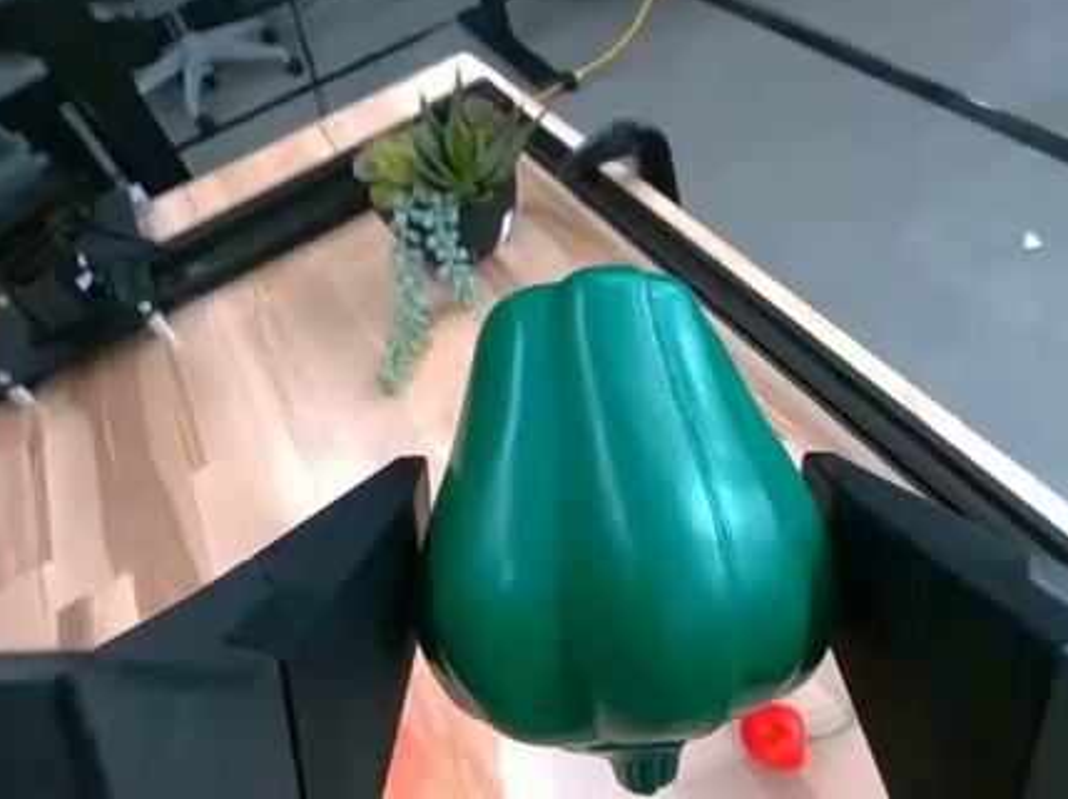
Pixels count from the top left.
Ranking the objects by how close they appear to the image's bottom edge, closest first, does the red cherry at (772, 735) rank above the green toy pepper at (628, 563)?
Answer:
yes
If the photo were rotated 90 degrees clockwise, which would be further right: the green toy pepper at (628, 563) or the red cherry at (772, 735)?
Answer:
the green toy pepper
